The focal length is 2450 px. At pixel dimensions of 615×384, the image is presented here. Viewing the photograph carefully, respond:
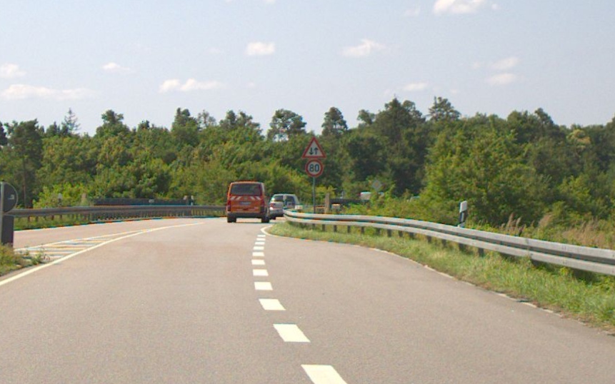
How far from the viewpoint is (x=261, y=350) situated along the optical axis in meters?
22.1

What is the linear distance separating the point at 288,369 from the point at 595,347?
4.71m

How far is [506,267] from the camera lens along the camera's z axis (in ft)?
131

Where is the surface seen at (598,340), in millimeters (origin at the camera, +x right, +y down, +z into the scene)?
(2928, 1482, 24847)

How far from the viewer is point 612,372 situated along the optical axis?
20376mm

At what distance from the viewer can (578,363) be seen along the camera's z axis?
70.0 ft

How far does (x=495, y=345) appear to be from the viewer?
77.1ft

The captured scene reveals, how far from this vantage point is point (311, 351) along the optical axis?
22.2m

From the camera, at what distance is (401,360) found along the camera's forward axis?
2102 cm

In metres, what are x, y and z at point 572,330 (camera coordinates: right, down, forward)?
(2.78, 1.45, 25.92)

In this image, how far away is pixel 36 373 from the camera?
19189mm

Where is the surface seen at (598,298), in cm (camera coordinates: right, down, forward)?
(355, 129, 3007)

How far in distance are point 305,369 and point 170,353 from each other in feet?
6.49

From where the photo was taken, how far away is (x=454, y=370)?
66.2ft
